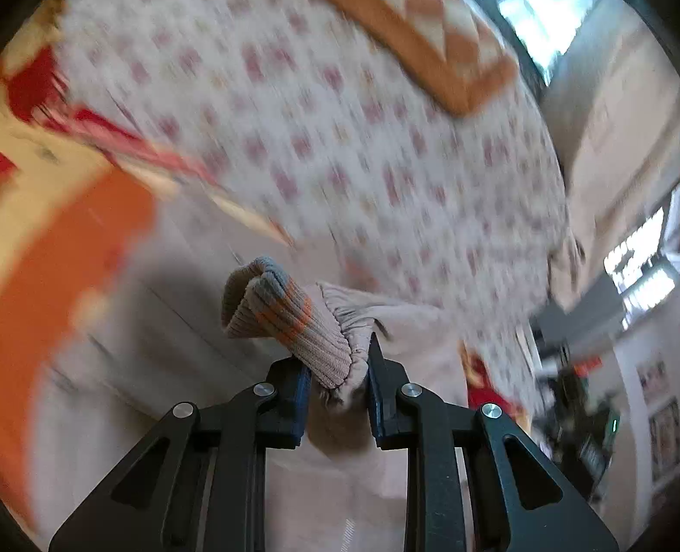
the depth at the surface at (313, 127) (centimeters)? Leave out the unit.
29.7

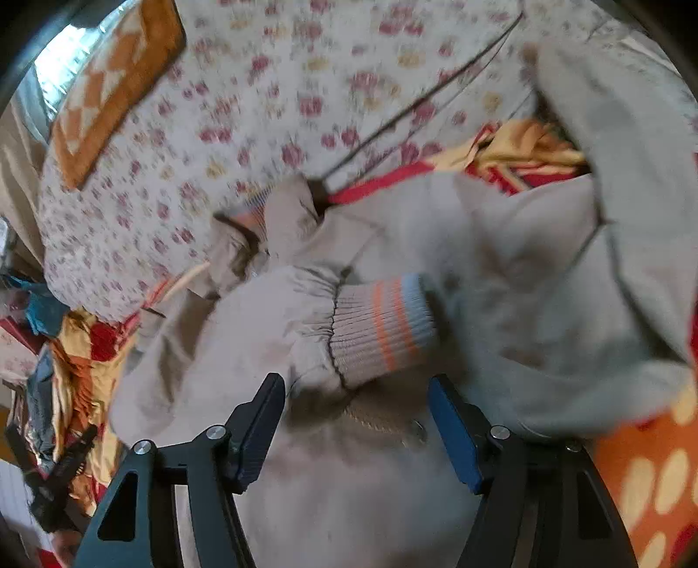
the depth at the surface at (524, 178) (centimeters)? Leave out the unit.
16.3

